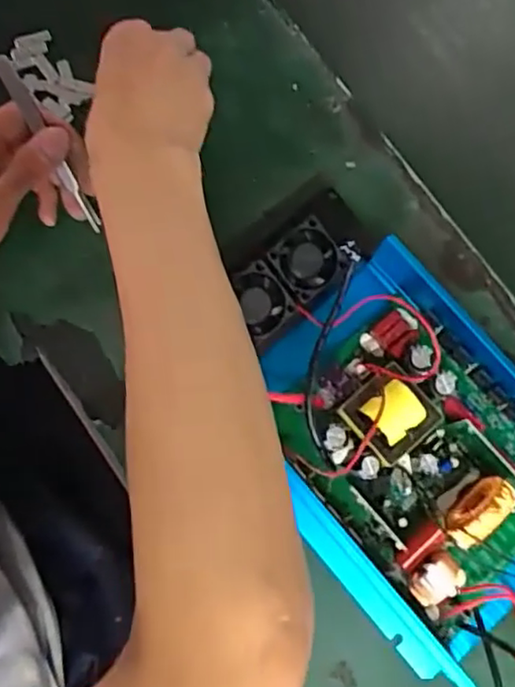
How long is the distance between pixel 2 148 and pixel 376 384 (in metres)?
0.261

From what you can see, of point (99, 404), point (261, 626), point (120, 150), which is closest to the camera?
point (261, 626)

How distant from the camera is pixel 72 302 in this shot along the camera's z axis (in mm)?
409

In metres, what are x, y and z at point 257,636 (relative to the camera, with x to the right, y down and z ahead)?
(0.000, 0.103, 0.225)

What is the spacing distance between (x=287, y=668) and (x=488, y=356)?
23.3 centimetres

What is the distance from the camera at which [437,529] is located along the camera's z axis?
1.161 ft

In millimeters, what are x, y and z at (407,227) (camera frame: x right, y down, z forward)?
(105, -82, 440)

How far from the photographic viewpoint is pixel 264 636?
226 mm

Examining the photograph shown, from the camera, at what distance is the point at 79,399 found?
406 mm

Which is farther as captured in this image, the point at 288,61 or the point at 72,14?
the point at 72,14

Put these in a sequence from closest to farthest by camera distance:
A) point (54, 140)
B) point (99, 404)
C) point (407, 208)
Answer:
1. point (54, 140)
2. point (99, 404)
3. point (407, 208)

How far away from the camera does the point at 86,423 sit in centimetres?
40.4

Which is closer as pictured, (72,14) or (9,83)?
(9,83)

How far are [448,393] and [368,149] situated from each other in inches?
7.56

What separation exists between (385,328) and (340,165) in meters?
0.131

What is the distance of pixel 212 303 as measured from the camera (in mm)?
302

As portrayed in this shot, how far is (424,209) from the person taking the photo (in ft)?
1.479

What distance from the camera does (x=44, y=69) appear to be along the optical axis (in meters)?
0.443

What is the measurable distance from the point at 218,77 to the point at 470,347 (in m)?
0.276

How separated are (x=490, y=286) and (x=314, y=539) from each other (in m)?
0.210

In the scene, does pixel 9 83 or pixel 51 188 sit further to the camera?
pixel 51 188

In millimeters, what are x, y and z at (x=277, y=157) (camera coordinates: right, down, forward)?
(15, -136, 458)

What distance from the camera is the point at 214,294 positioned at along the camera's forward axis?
0.303 meters
